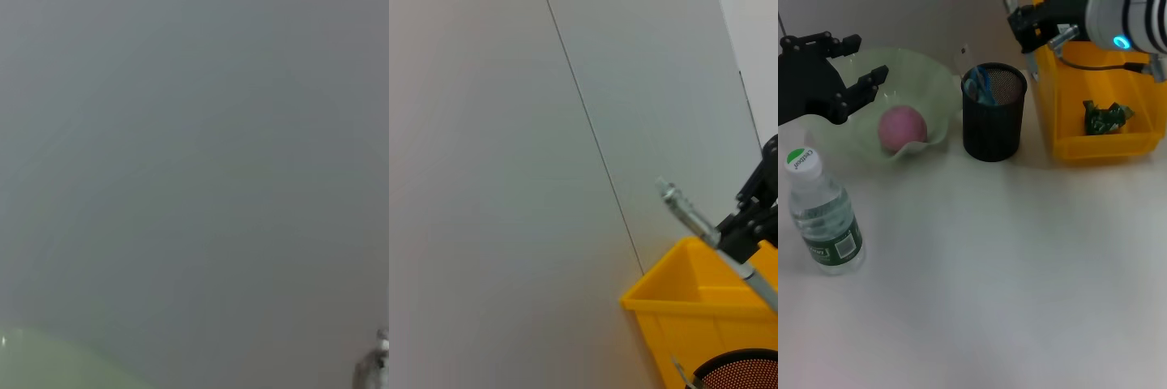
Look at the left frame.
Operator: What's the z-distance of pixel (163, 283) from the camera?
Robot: The camera is 37.9 cm from pixel (163, 283).
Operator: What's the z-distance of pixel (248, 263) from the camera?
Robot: The camera is 35.1 cm from pixel (248, 263).
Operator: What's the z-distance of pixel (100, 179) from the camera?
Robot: The camera is 37.4 cm from pixel (100, 179).
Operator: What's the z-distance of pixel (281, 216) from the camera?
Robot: The camera is 33.3 cm from pixel (281, 216).
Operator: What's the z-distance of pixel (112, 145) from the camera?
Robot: The camera is 36.2 cm from pixel (112, 145).
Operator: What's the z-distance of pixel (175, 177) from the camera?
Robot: The camera is 35.1 cm from pixel (175, 177).
